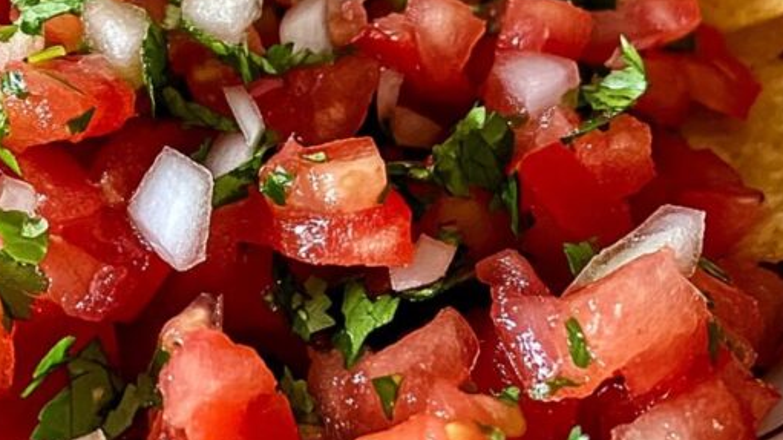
The span of the chopped white onion at (x=173, y=207) along its longest direction is 14 millimetres.
The chopped white onion at (x=173, y=207) is approximately 10 millimetres in width.
The Euclidean distance from the diced tomato at (x=58, y=103) to the pico de gallo at (x=184, y=183) measures 17 millimetres.
From where the picture was taken, the pico de gallo is about 250 millimetres away.
